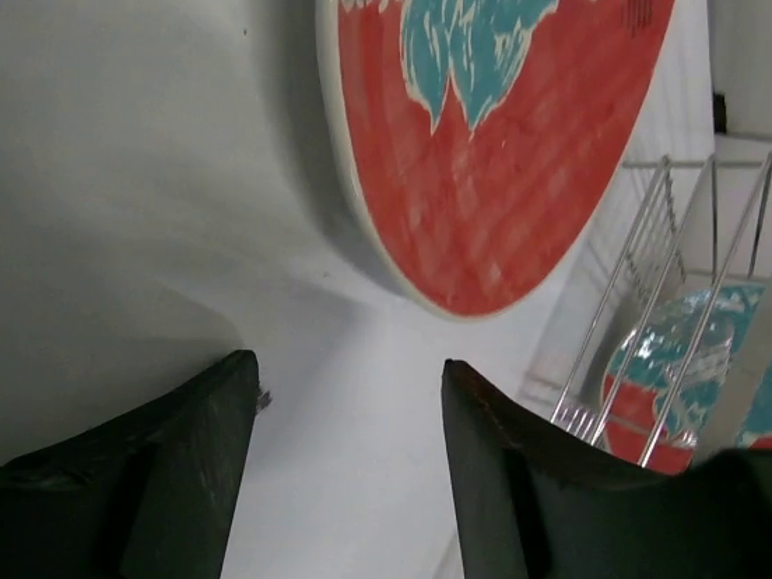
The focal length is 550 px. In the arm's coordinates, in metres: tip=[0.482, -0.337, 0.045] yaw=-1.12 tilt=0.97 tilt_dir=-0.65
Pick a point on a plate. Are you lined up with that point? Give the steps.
Plate: at (487, 86)
Where the gripper would land if lowered straight down: (285, 340)
Offset right in the picture ≈ 0.083 m
Offset up in the picture ≈ 0.064 m
Picture right, in the arm's axes = (cos(yaw), sin(yaw)) = (cos(-1.12), sin(-1.12)) = (0.436, -0.900)
Picture up, in the arm's axes = (-sin(yaw), cos(yaw)) = (0.900, 0.436)
Move = offset right · picture right + offset up · picture up = 0.083 · (0.436, -0.900) + 0.064 · (0.900, 0.436) = (0.094, -0.047) m
Goal = tip + move = (0.482, -0.337) + (0.094, -0.047) = (0.576, -0.384) m
Length of the move = √(0.094² + (-0.047)²) = 0.105 m
Lined up (within 0.02 m)? 0.105 ≥ 0.02, so no
